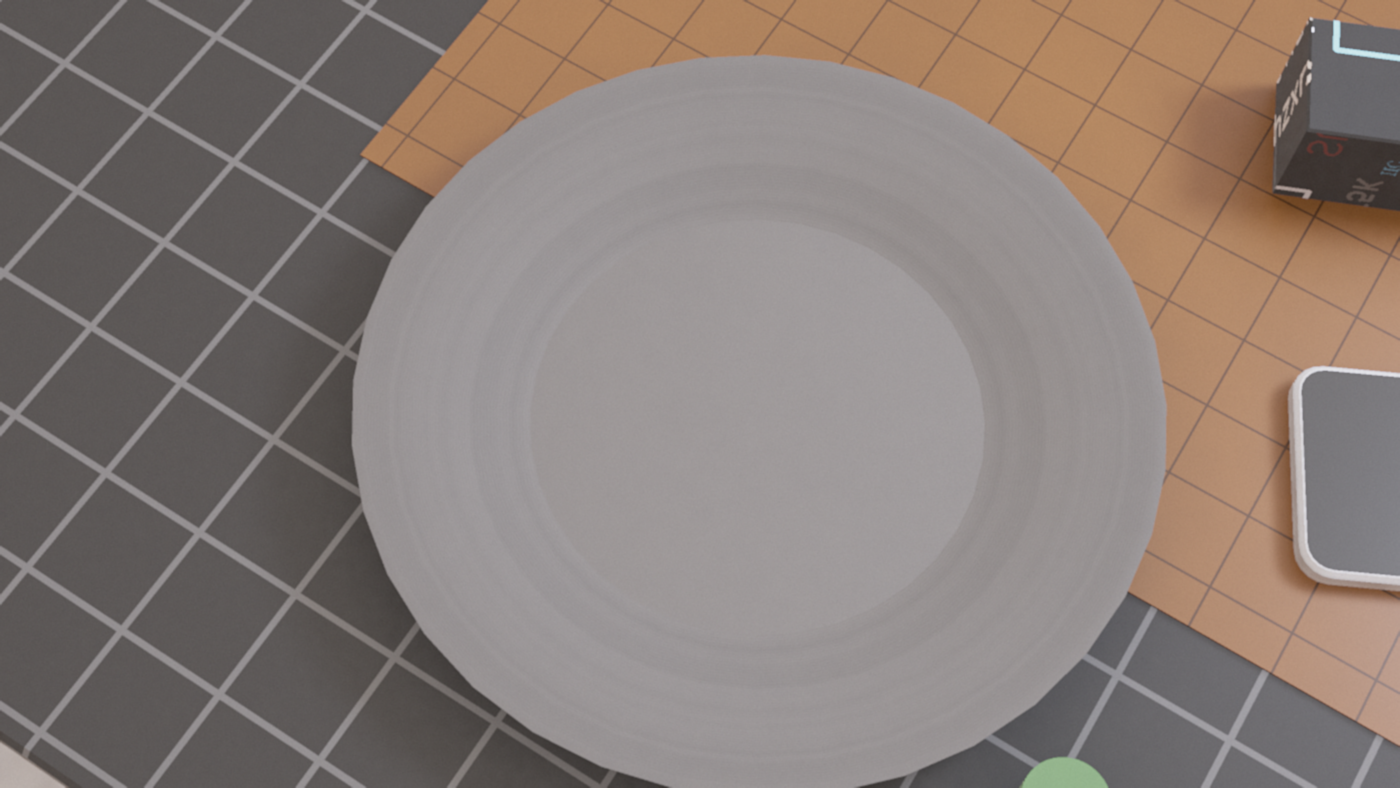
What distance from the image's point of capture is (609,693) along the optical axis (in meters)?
0.524

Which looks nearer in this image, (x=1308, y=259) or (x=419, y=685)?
(x=419, y=685)

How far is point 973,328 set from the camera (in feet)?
1.915

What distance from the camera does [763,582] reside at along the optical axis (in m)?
0.550

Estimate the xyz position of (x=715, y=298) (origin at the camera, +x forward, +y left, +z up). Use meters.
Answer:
(0.589, -0.005, 0.030)

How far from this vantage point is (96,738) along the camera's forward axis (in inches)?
21.01

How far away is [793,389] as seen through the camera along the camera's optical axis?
57.6cm

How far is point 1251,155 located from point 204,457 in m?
0.348

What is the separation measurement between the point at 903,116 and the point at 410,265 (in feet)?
0.535

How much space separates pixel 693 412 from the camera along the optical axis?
57.3 cm

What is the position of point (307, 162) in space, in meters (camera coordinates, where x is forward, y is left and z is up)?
(0.615, 0.128, 0.076)

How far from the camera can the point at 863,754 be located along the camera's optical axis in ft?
1.683

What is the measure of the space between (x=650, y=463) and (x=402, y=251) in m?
0.100

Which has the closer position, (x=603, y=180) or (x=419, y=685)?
(x=419, y=685)

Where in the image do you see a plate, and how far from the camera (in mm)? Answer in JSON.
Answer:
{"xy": [759, 425], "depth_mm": 571}

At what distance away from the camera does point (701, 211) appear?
601 millimetres

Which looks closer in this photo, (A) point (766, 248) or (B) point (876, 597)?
(B) point (876, 597)

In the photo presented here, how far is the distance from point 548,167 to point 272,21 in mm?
120
